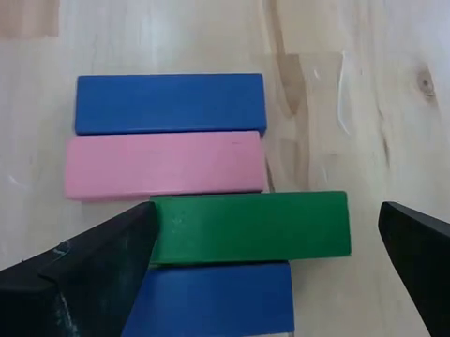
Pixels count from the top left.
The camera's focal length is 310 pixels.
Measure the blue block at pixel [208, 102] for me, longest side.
~7.3 cm
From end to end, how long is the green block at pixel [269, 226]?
~7.0 cm
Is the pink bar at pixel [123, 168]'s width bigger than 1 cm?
yes
